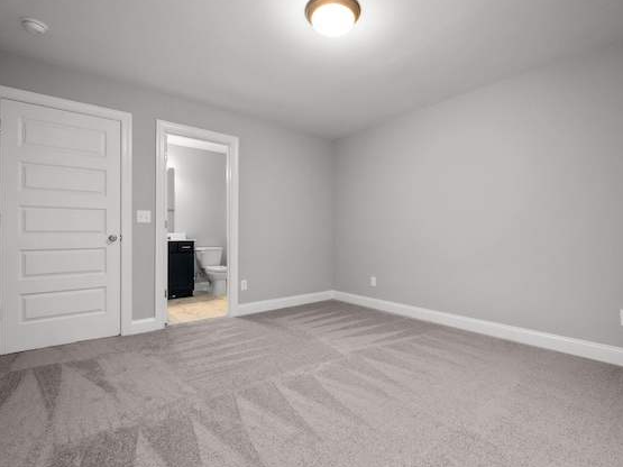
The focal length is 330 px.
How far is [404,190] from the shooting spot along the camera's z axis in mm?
4033

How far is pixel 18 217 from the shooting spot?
9.22 ft

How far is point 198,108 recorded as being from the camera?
12.3 feet

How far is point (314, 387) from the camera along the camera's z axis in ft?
6.90

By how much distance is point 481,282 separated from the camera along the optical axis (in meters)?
3.28

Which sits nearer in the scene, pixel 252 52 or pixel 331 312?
pixel 252 52

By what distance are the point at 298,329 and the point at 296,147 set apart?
2.53m

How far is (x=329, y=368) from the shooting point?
94.5 inches

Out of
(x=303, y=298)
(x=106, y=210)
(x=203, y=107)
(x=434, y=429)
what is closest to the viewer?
(x=434, y=429)

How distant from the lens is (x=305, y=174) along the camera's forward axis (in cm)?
474

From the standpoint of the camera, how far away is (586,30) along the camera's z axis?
2.30 metres

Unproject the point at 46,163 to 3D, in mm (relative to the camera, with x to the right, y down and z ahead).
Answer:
(-2272, -603, 2912)

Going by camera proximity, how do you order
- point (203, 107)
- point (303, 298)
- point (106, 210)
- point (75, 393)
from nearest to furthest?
point (75, 393) < point (106, 210) < point (203, 107) < point (303, 298)

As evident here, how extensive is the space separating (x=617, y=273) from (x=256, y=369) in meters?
2.82

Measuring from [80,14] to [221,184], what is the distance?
13.1 ft

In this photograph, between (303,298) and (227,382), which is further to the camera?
(303,298)

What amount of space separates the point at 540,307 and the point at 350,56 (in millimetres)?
2720

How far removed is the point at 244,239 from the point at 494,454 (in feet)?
10.8

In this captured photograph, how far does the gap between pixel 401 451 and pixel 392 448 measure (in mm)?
41

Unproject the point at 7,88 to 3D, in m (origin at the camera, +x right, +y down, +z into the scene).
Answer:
(-2.46, -1.18, 2.75)

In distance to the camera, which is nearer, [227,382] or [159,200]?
[227,382]

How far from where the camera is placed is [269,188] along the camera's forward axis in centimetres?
438

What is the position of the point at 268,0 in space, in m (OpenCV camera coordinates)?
(-0.26, -1.46, 2.08)
